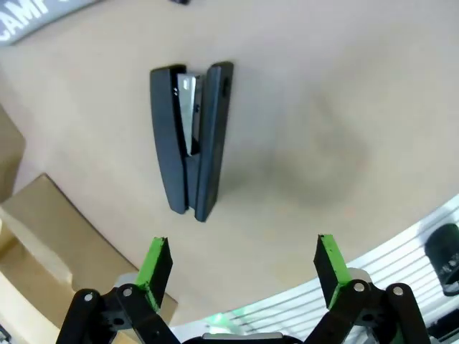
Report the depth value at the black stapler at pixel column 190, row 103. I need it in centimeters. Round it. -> 17 cm.
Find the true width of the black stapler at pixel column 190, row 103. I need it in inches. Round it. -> 2 in.
